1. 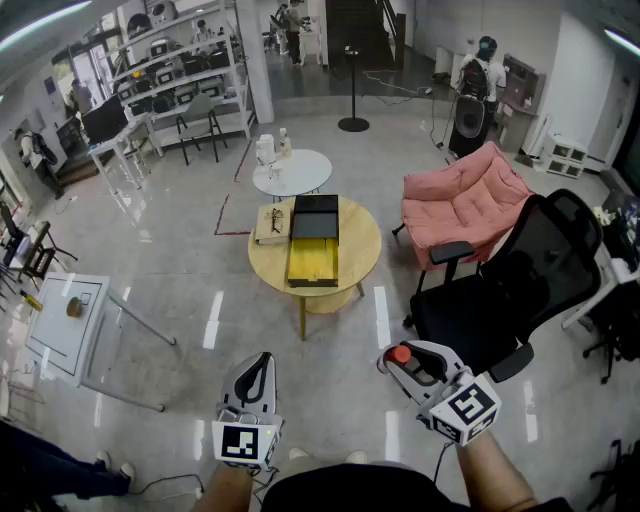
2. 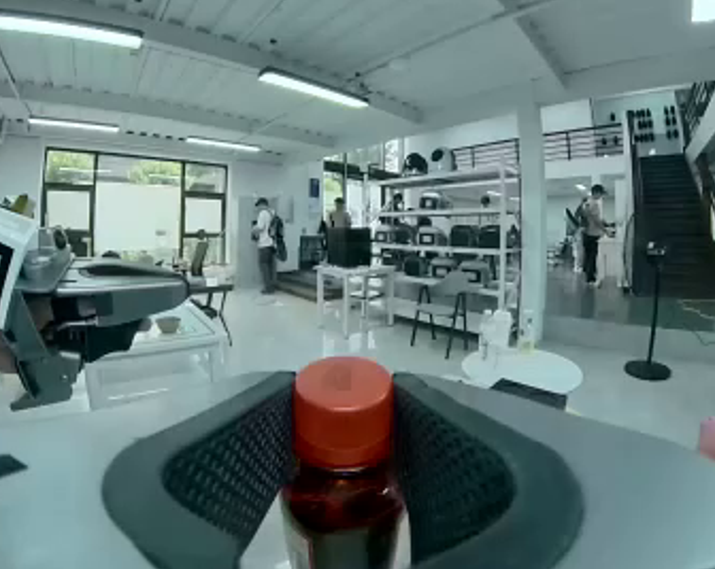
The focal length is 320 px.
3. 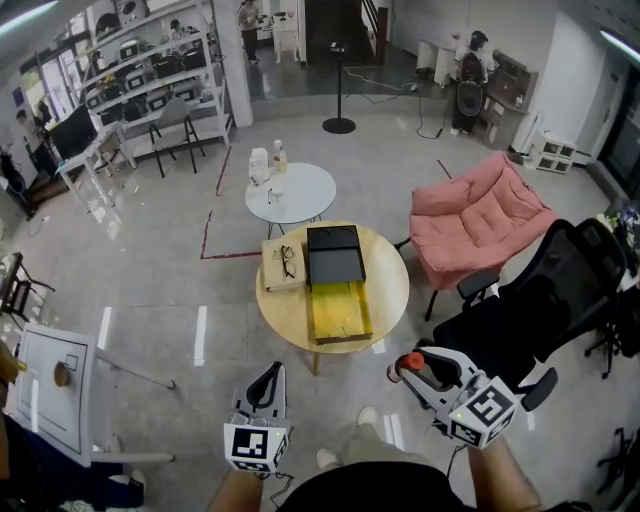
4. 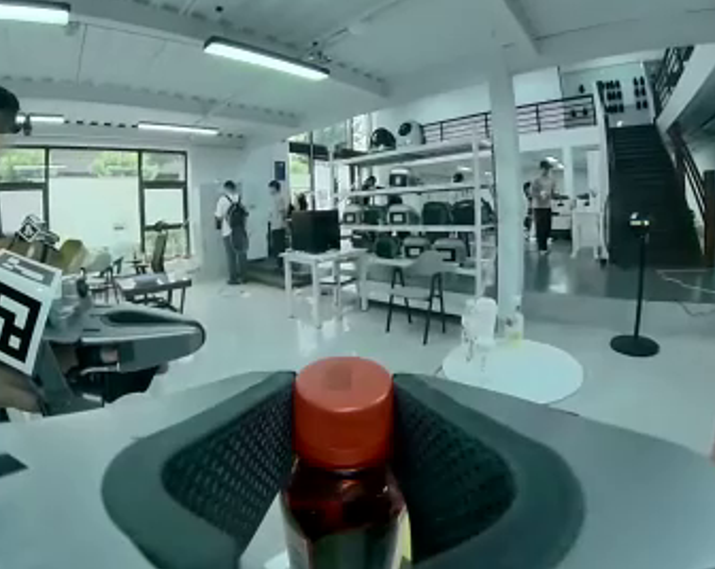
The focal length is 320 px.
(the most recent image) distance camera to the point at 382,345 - 3.0 m
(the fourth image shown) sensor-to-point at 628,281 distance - 3.2 m
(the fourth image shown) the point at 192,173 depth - 4.7 m
